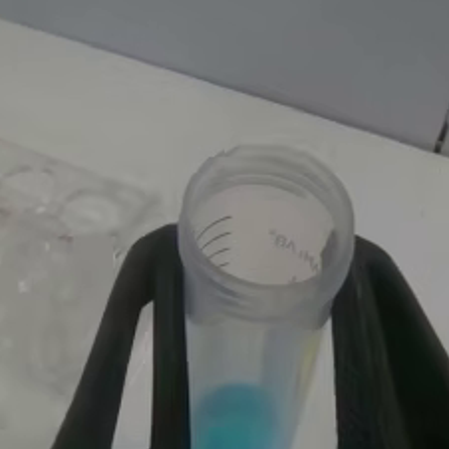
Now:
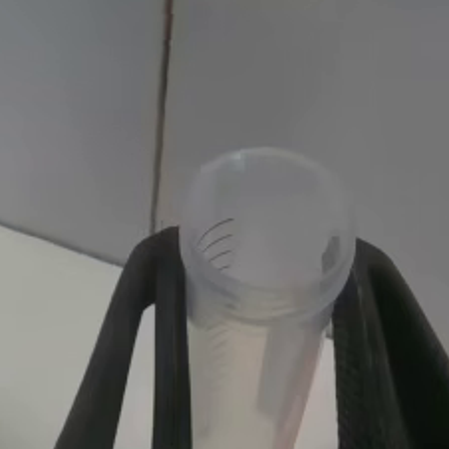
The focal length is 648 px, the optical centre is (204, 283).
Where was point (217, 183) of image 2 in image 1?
moved
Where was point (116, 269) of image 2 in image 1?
[393, 146]
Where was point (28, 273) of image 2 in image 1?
[304, 143]
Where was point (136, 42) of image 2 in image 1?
out of view
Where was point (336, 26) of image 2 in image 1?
out of view
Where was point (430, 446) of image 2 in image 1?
on the gripper
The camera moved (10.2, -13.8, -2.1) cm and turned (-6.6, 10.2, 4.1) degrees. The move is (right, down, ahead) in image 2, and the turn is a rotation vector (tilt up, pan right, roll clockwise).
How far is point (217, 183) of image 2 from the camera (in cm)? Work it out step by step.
In image 1: it moved, so can't triangulate
Depth by eye ~ 12.0 cm
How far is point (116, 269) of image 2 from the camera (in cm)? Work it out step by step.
In image 1: (393, 146)
Lens distortion: small
With the camera's turn undone = (393, 146) rotated by (6.6, -10.2, -4.1) degrees = (264, 63)
Parallax in y = 63 - 269 = -206 px
Pixels from centre = 63 - 283 = -220 px
Depth = (focal length * move down - pixels from centre * move ahead) / parallax = (648 * (-13.8) - (-220) * (-2.1)) / (-206) = (-8942.4 - 462) / (-206) = -9404.4 / (-206) = 45.7 cm
